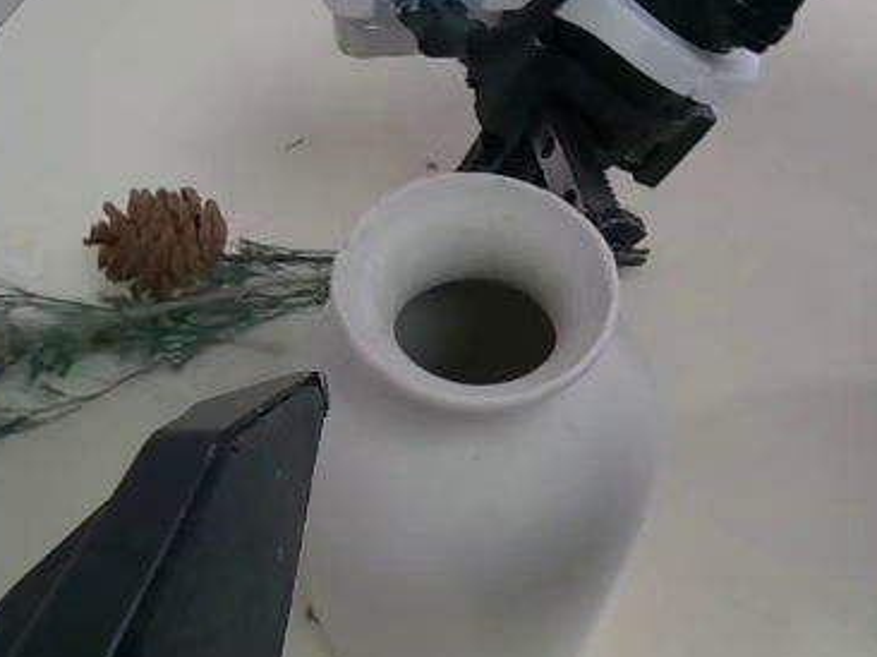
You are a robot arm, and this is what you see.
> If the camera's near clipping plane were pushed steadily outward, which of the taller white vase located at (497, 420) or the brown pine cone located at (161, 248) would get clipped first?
the taller white vase
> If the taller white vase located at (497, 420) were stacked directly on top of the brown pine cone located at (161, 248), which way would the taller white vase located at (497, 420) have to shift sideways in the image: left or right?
left
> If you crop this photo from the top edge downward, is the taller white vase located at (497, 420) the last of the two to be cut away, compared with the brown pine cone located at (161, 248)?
yes
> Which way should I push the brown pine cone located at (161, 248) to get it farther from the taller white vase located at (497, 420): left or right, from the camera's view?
left
